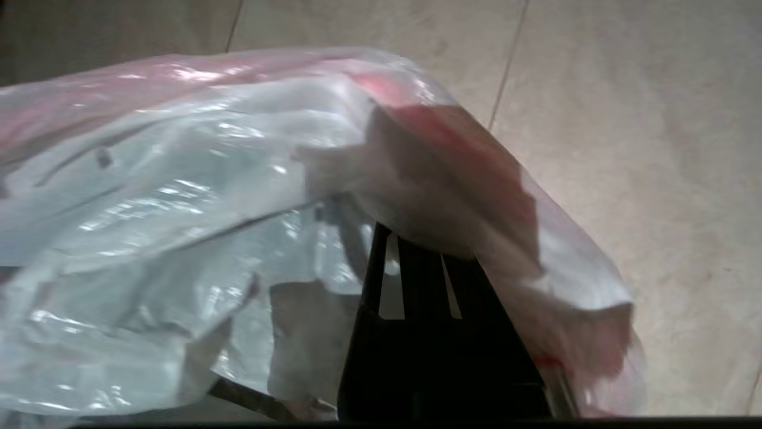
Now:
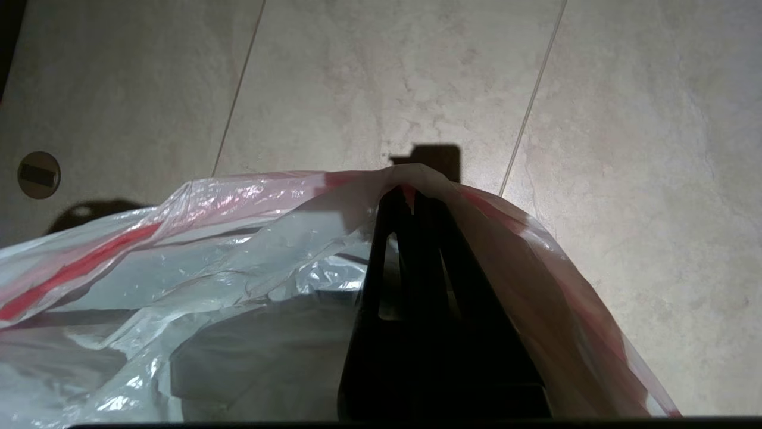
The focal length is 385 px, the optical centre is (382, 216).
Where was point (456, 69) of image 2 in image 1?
[428, 61]
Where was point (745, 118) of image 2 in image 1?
[698, 102]
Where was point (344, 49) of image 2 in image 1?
[320, 44]
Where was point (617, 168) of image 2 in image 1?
[583, 152]
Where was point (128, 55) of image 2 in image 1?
[106, 54]
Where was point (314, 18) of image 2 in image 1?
[291, 16]
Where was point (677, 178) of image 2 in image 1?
[640, 159]
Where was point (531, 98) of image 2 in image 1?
[500, 87]
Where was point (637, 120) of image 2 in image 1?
[600, 106]
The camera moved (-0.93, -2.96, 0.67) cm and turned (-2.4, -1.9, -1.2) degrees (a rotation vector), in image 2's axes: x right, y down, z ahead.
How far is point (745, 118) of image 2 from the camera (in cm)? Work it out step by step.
Match in image 1: (698, 102)
Lens distortion: small
Without the rotation = (698, 102) rotated by (2.4, 1.9, 1.2) degrees = (727, 88)
Shift in y = 88 - 118 = -30 px
Pixels from centre = 88 - 216 = -128 px
Depth = (focal length * move down - pixels from centre * move ahead) / shift = (385 * (-2.96) - (-128) * 0.67) / (-30) = (-1139.6 - (-85.76)) / (-30) = -1053.84 / (-30) = 35.1 cm
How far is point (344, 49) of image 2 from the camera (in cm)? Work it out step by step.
Match in image 1: (320, 44)
Lens distortion: small
Without the rotation = (320, 44) rotated by (2.4, 1.9, 1.2) degrees = (336, 24)
Shift in y = 24 - 49 = -25 px
Pixels from centre = 24 - 216 = -192 px
Depth = (focal length * move down - pixels from centre * move ahead) / shift = (385 * (-2.96) - (-192) * 0.67) / (-25) = (-1139.6 - (-128.64)) / (-25) = -1010.96 / (-25) = 40.4 cm
